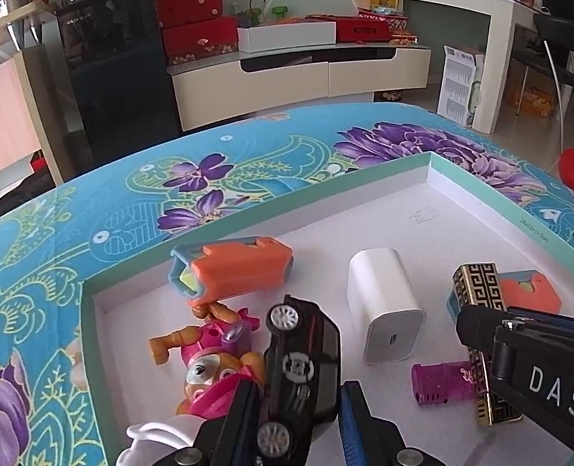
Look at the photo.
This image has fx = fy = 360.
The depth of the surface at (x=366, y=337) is 150 mm.
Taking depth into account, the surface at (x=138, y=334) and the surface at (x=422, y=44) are 2311 mm apart.
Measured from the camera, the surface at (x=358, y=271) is 165 mm away.
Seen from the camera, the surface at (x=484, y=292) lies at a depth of 153 mm.
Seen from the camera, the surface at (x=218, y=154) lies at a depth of 352 mm.
